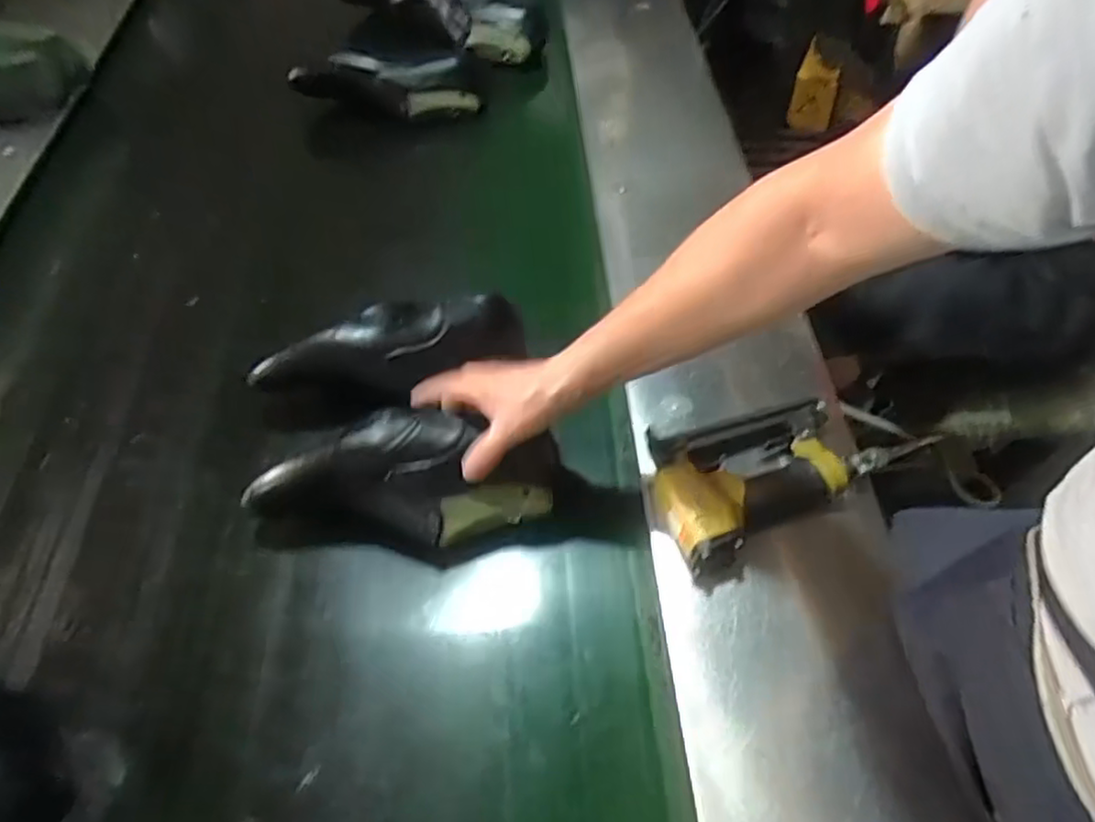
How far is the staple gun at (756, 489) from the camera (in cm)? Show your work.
Edges: (651, 510), (850, 474)
Actual size ~ 19.1 cm
Size in the image = sqrt((850 - 651)**2 + (510 - 474)**2) = 202 px
Focal length ~ 670 px
Distance = focal length * actual size / size in the image = 670 * 19.1 / 202 = 63.4 cm
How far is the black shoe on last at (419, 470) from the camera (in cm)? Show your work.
Edges: (282, 462), (551, 510)
Actual size ~ 25.1 cm
Size in the image = sqrt((551 - 282)**2 + (510 - 462)**2) = 273 px
Distance = focal length * actual size / size in the image = 670 * 25.1 / 273 = 61.6 cm
